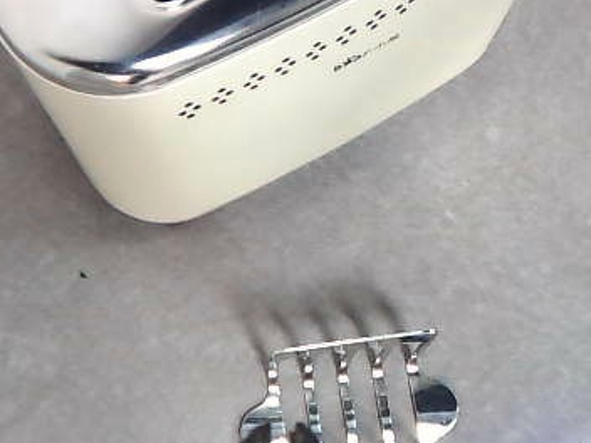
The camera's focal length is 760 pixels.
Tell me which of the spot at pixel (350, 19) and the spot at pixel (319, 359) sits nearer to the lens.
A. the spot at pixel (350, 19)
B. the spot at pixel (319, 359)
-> A
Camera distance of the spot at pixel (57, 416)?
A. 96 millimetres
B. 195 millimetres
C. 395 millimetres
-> C
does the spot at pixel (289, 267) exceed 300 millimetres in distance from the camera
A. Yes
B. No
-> A
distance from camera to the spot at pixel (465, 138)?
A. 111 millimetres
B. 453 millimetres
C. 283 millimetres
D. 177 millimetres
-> B
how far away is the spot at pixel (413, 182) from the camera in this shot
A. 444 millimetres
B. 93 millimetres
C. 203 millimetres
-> A
